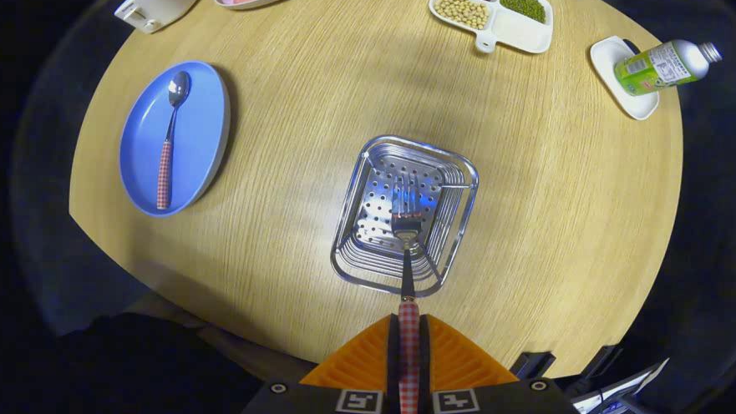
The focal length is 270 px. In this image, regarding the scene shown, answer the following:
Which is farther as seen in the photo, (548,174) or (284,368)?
(284,368)

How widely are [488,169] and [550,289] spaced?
18.0 centimetres

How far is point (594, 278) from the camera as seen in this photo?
0.244 metres

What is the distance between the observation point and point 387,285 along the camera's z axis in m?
0.267

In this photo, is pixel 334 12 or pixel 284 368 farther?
pixel 284 368

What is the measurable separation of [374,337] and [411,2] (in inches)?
14.99

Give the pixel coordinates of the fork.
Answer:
[407,245]

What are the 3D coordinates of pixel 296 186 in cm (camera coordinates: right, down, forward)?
(-7.2, -2.3, 26.9)

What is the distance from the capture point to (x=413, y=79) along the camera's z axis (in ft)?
0.817

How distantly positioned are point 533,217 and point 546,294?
0.111 meters

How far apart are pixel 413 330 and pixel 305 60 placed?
0.995ft

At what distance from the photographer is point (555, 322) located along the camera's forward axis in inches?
10.01

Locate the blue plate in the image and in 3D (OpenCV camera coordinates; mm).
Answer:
[203, 144], at (-192, -79, 265)

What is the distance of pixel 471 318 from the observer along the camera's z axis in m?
0.264

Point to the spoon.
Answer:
(170, 138)

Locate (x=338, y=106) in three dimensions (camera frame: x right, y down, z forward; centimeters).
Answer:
(-3.2, -11.5, 25.8)

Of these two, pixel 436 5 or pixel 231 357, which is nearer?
pixel 436 5

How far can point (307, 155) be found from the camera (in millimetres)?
265

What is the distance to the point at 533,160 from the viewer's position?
9.59 inches

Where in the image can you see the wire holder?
(371, 262)

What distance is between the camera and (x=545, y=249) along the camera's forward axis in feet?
0.818
